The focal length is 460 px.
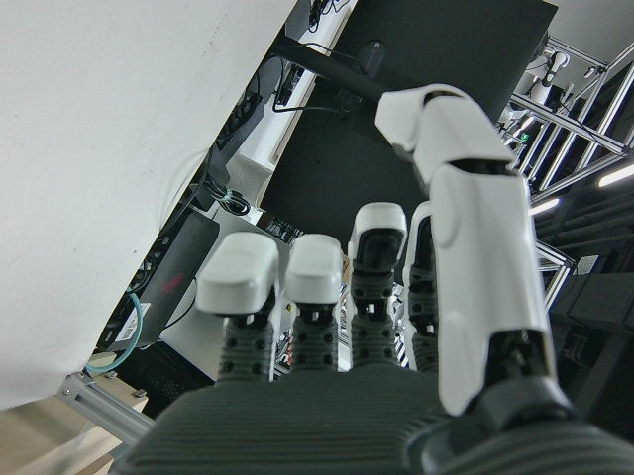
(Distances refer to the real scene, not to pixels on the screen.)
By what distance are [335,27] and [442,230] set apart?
1104 millimetres

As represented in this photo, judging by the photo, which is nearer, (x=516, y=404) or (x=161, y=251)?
(x=516, y=404)

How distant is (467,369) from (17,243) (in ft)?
1.439

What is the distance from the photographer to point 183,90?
20.31 inches

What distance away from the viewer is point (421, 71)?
2.659 ft

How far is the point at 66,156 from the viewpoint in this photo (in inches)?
15.91

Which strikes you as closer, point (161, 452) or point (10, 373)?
point (161, 452)

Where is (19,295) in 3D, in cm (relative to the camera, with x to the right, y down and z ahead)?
(-28.8, 5.3, 44.1)

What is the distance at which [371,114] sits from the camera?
32.74 inches

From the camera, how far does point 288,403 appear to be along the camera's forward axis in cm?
9.1

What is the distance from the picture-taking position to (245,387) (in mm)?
96

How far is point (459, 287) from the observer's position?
0.246 feet

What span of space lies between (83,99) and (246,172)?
531mm

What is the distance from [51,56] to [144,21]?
99 mm

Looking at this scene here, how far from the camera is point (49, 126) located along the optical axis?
369 millimetres

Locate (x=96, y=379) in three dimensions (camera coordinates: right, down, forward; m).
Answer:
(-0.392, 0.246, 0.811)

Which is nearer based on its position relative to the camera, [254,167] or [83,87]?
[83,87]

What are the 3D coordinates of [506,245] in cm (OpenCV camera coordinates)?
(3.0, 0.1, 7.3)

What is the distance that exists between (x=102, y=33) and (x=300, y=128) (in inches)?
20.56

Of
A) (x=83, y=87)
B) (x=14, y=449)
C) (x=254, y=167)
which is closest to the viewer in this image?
(x=83, y=87)

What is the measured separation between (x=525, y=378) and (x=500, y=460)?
0.042 ft

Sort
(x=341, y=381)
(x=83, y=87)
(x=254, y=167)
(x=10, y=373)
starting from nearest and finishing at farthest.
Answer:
(x=341, y=381) → (x=83, y=87) → (x=10, y=373) → (x=254, y=167)

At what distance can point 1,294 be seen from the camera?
1.370ft
